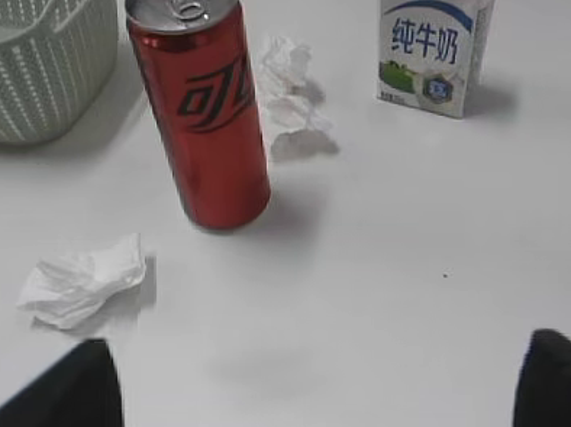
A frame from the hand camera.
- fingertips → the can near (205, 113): 265 mm.
